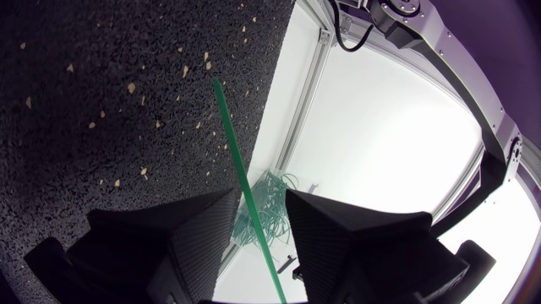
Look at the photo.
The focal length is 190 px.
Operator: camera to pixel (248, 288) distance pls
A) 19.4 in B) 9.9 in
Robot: A
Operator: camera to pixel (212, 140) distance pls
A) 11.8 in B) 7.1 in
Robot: B
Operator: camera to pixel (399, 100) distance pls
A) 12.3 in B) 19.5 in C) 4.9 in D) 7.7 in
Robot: B
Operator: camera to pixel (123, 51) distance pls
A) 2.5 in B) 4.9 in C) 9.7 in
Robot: A
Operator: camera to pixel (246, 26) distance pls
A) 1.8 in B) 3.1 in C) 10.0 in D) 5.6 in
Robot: D
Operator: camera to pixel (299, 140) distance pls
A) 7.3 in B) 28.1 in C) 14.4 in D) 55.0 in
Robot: B
